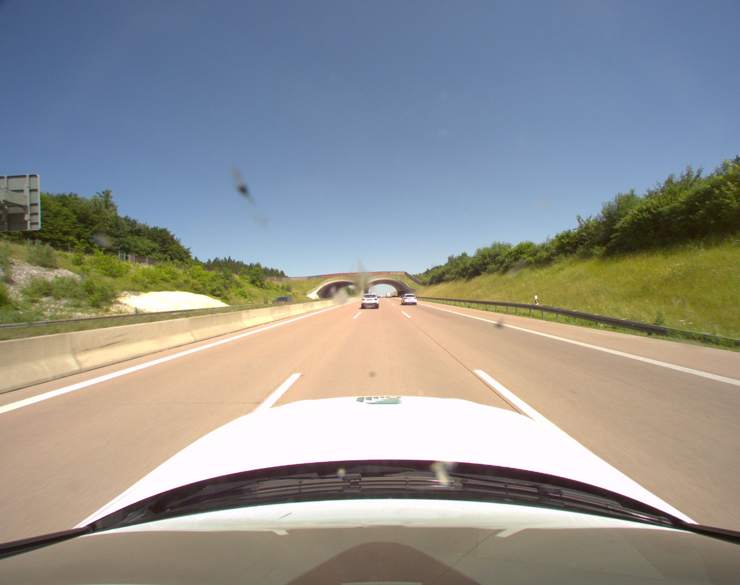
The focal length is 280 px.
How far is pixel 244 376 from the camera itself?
5.17 metres

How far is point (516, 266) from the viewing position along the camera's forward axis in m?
40.1

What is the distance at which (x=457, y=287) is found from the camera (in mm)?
55484

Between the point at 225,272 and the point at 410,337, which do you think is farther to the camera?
the point at 225,272

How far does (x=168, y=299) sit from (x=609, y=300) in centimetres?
5132

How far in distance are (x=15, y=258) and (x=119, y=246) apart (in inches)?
1352

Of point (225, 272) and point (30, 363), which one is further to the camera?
point (225, 272)

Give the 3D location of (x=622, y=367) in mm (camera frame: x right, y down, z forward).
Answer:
(4765, 1459, 5326)

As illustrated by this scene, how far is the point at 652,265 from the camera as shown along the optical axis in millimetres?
16676

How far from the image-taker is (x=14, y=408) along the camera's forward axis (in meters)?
3.85

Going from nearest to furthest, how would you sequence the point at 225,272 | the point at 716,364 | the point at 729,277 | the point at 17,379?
the point at 17,379 < the point at 716,364 < the point at 729,277 < the point at 225,272

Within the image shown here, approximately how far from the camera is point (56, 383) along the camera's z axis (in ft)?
16.5

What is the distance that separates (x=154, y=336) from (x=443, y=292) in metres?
53.6

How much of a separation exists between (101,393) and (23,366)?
1989 mm

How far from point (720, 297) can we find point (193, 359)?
18.5 m

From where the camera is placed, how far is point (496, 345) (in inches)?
305

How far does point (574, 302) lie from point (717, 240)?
7771 mm

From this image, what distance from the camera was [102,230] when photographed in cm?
6047

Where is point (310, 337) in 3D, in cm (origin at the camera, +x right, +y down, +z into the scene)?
(-226, 161, 961)

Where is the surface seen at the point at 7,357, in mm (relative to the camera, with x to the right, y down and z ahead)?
(-6269, 1121, 4724)

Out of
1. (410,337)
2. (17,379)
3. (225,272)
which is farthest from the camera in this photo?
(225,272)

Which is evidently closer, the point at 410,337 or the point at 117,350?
the point at 117,350

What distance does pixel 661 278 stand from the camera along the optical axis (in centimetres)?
1469
